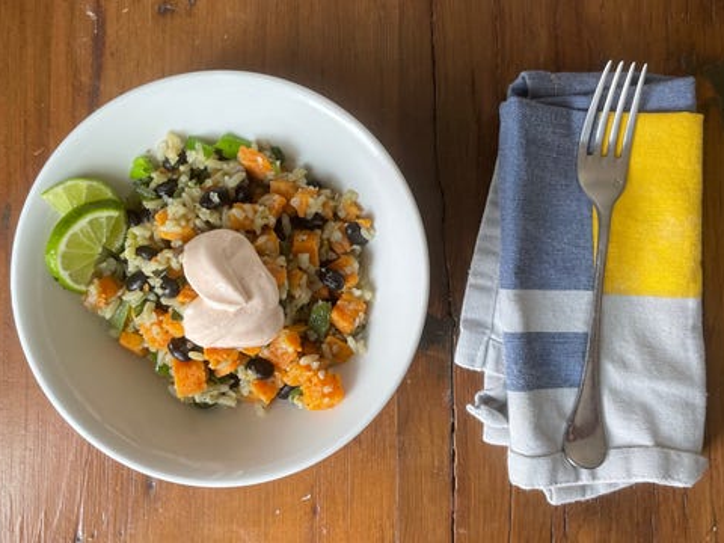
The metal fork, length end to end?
It comes to about 20.1cm.
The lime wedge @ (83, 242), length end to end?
It comes to about 4.7cm.
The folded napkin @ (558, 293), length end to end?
It comes to about 21.0cm.
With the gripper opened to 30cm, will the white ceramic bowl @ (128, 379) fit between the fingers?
yes
